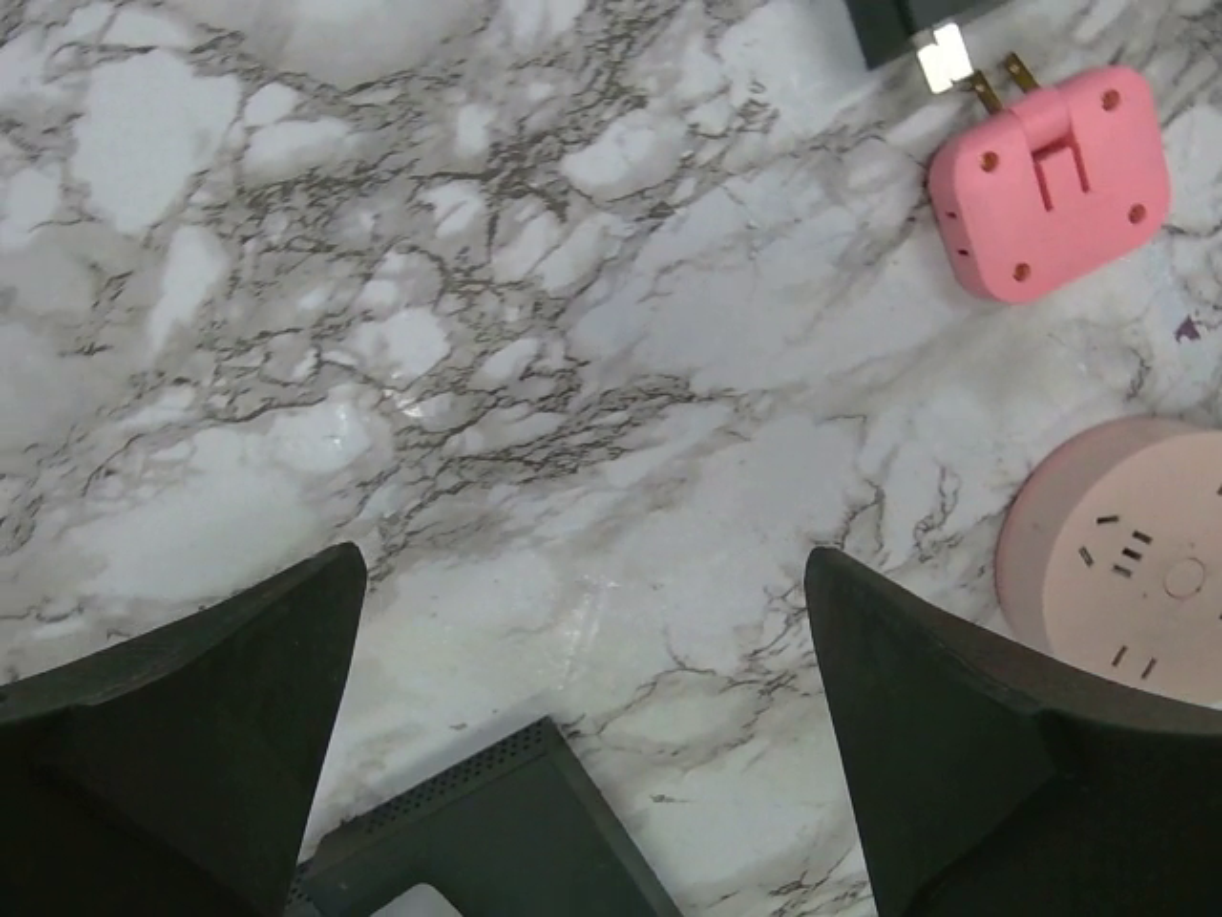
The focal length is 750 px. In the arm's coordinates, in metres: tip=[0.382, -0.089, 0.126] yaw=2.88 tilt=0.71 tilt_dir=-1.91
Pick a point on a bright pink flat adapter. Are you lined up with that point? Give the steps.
Bright pink flat adapter: at (1047, 184)
Spot straight below the gripper: (577, 468)
Error right in the image ≈ 0.145 m
Error up in the image ≈ 0.090 m
Image right, in the arm's axes = (cos(yaw), sin(yaw)) = (cos(2.88), sin(2.88)) = (-0.966, 0.259)
Image up, in the arm's axes = (-sin(yaw), cos(yaw)) = (-0.259, -0.966)
Move = error right × image right + error up × image up = 0.145 × (-0.966, 0.259) + 0.090 × (-0.259, -0.966) = (-0.163, -0.049) m
Target = tip + move = (0.382, -0.089) + (-0.163, -0.049) = (0.219, -0.138) m
Distance to move = √((-0.163)² + (-0.049)²) = 0.170 m
Lined up (within 0.02 m)? 0.170 ≥ 0.02, so no
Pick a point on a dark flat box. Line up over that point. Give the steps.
Dark flat box: at (478, 841)
Spot straight below the gripper: (577, 468)
Error right in the image ≈ -0.036 m
Error up in the image ≈ -0.129 m
Image right, in the arm's axes = (cos(yaw), sin(yaw)) = (cos(2.88), sin(2.88)) = (-0.966, 0.259)
Image up, in the arm's axes = (-sin(yaw), cos(yaw)) = (-0.259, -0.966)
Move = error right × image right + error up × image up = -0.036 × (-0.966, 0.259) + (-0.129) × (-0.259, -0.966) = (0.068, 0.115) m
Target = tip + move = (0.382, -0.089) + (0.068, 0.115) = (0.450, 0.026) m
Distance to move = √(0.068² + 0.115²) = 0.134 m
Lined up to begin with (within 0.02 m)? 0.134 ≥ 0.02, so no
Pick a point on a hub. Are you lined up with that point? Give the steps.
Hub: at (1127, 574)
Spot straight below the gripper: (577, 468)
Error right in the image ≈ 0.183 m
Error up in the image ≈ -0.033 m
Image right, in the arm's axes = (cos(yaw), sin(yaw)) = (cos(2.88), sin(2.88)) = (-0.966, 0.259)
Image up, in the arm's axes = (-sin(yaw), cos(yaw)) = (-0.259, -0.966)
Move = error right × image right + error up × image up = 0.183 × (-0.966, 0.259) + (-0.033) × (-0.259, -0.966) = (-0.168, 0.079) m
Target = tip + move = (0.382, -0.089) + (-0.168, 0.079) = (0.214, -0.010) m
Distance to move = √((-0.168)² + 0.079²) = 0.186 m
Lined up (within 0.02 m)? 0.186 ≥ 0.02, so no
